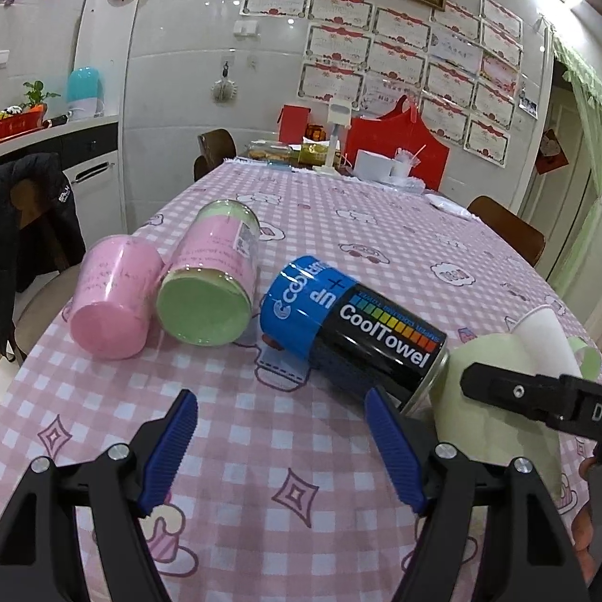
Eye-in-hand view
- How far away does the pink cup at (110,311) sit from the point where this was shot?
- The camera is 15.3cm from the pink cup at (110,311).
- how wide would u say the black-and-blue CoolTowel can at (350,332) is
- 6.0cm, roughly.
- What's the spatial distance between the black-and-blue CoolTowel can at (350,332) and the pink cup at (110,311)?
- It comes to 14.0cm.
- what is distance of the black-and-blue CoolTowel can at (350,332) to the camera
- About 15.9cm.
